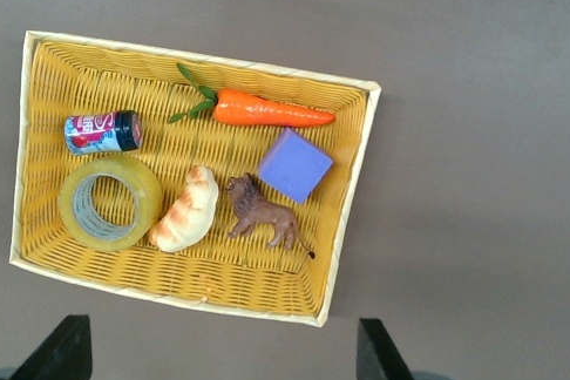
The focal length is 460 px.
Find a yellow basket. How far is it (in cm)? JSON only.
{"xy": [74, 74], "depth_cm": 55.3}
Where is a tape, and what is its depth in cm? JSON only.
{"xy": [85, 223], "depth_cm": 55.0}
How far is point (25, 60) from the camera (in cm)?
49.2
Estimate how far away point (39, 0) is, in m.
0.549
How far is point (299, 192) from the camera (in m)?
0.513
